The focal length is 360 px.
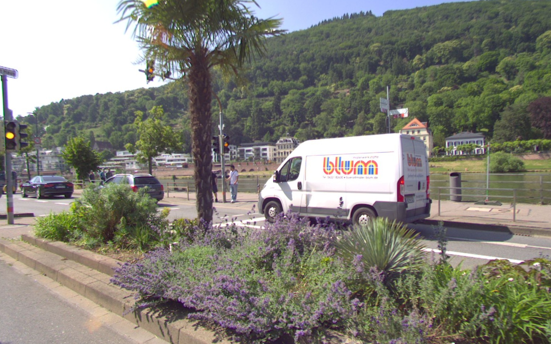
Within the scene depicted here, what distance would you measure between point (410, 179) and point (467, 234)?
81.6 inches

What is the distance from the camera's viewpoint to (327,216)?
31.4ft

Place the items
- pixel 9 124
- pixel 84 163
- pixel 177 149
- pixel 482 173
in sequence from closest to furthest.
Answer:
pixel 9 124 < pixel 482 173 < pixel 177 149 < pixel 84 163

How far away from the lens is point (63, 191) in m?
22.9

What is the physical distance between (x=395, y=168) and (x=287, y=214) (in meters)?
3.42

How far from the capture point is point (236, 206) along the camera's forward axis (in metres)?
16.0

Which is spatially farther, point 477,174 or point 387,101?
point 387,101

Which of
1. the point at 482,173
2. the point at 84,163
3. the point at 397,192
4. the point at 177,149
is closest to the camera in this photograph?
the point at 397,192

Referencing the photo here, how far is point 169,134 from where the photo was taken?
24396 mm

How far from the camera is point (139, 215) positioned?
6.02 m

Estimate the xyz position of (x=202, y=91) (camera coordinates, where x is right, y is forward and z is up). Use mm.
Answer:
(-980, 4855, 1054)

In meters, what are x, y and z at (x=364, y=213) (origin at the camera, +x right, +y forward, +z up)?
(2.19, 8.84, -0.99)

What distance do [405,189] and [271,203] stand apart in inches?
156

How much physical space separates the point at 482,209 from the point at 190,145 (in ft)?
34.9

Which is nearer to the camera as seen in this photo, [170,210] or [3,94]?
[170,210]

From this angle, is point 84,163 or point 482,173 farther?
point 84,163

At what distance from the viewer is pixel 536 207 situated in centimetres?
1163

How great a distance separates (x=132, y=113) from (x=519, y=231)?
24101 mm

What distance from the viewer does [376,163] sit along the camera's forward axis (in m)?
8.63

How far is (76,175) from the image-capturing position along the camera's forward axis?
33348 millimetres

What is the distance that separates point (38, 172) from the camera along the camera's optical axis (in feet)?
114

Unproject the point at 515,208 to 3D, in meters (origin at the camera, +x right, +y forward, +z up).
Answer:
(7.75, 11.56, -1.16)

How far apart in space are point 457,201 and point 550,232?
199 inches
